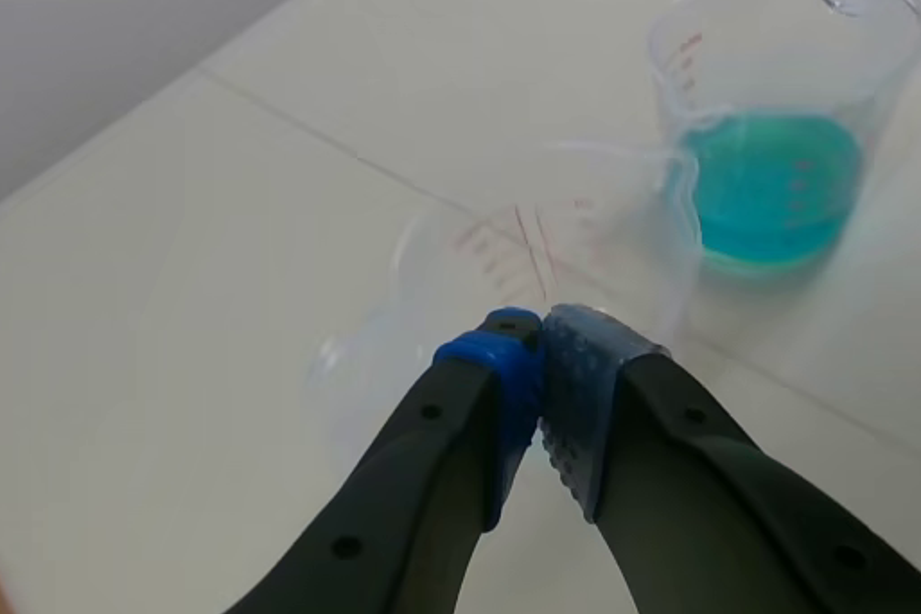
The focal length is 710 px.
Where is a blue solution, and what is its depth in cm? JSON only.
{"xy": [778, 185], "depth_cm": 27.1}
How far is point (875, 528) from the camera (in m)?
0.225
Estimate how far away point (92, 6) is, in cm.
57.4
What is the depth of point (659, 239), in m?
0.314
